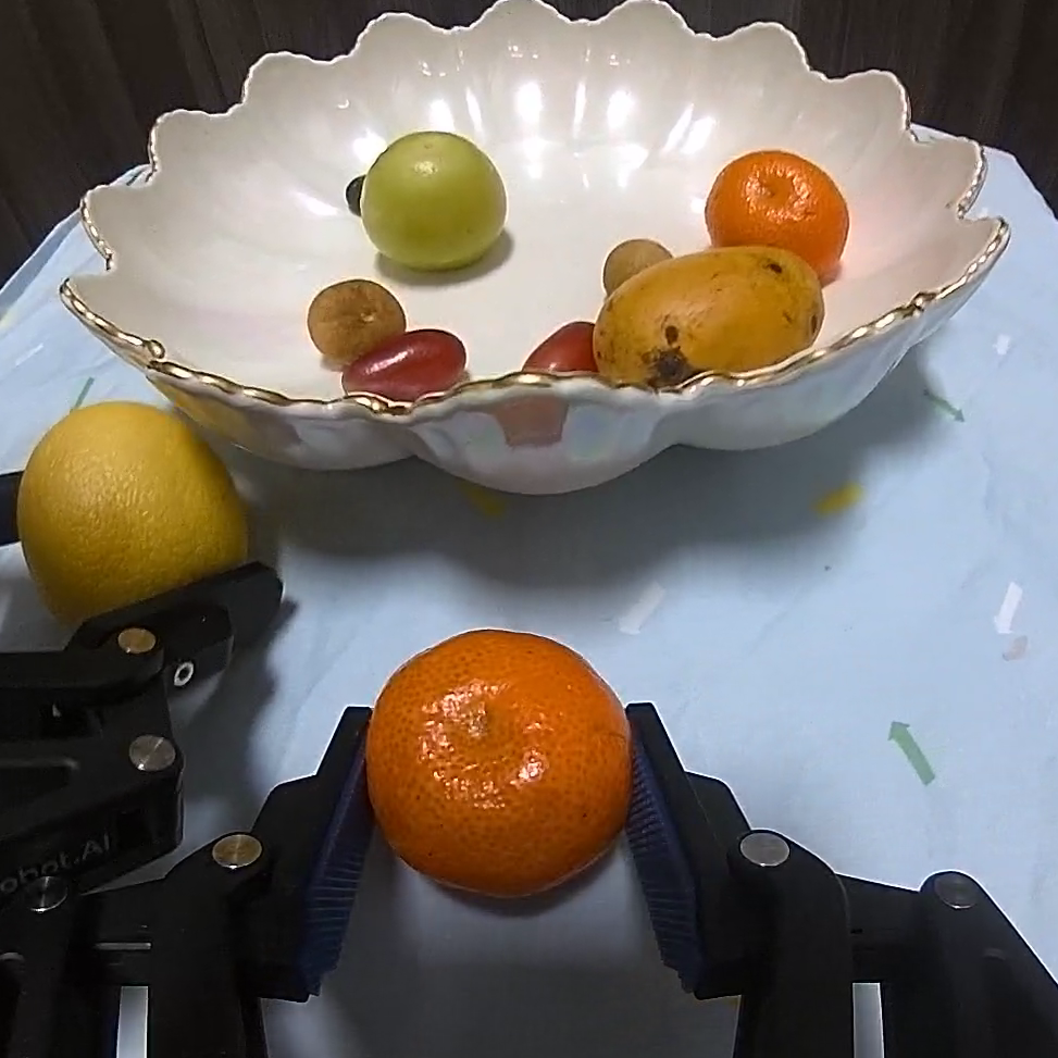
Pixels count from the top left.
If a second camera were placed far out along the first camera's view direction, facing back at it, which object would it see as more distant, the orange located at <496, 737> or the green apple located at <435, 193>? the orange
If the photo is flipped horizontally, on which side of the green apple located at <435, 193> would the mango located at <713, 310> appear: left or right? left
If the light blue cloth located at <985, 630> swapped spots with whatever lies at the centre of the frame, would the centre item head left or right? right
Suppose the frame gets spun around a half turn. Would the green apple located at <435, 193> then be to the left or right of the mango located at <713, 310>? right
